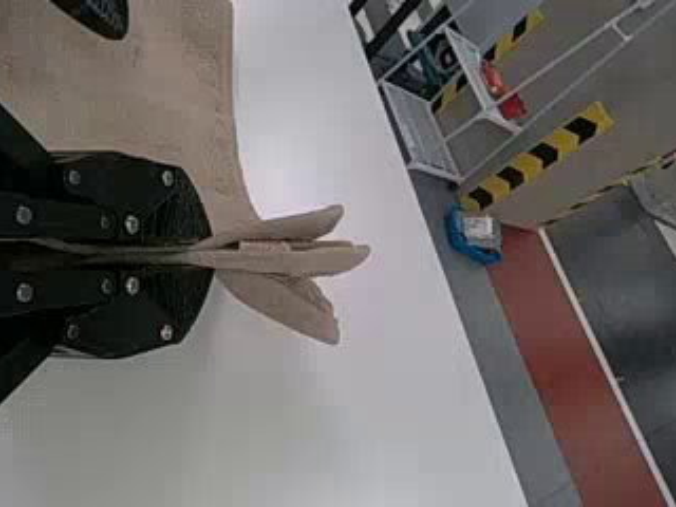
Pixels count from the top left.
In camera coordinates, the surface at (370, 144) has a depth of 54cm.
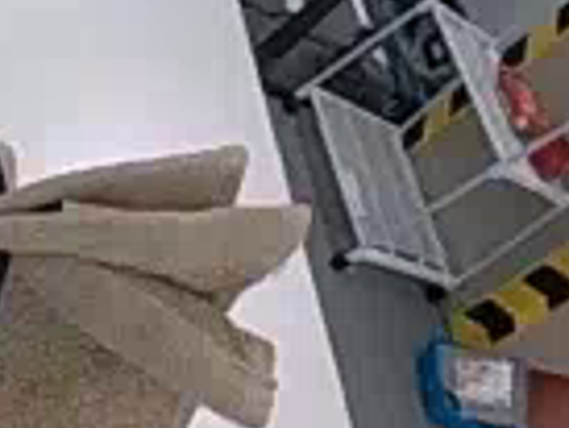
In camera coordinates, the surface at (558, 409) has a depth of 266cm.
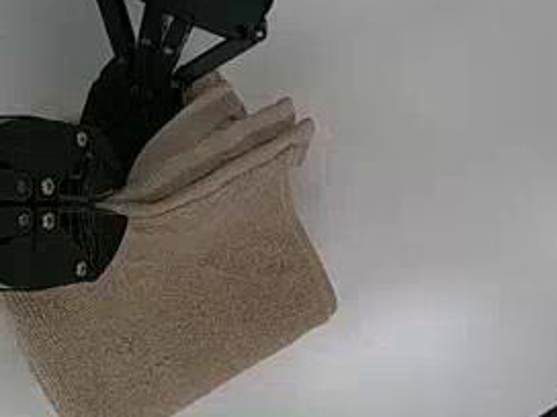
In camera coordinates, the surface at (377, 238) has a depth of 39cm.
